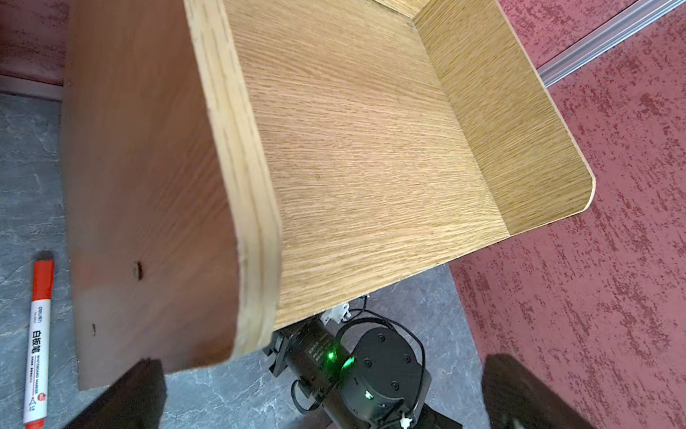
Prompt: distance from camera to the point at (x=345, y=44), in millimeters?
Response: around 265 mm

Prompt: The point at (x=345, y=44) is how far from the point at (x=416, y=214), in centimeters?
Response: around 14.0 cm

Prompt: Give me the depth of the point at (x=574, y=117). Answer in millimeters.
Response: around 698 mm

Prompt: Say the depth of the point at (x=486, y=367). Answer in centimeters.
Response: around 10.2 cm

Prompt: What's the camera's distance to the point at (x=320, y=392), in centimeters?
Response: around 35.6 cm

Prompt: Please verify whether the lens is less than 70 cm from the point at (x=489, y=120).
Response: yes

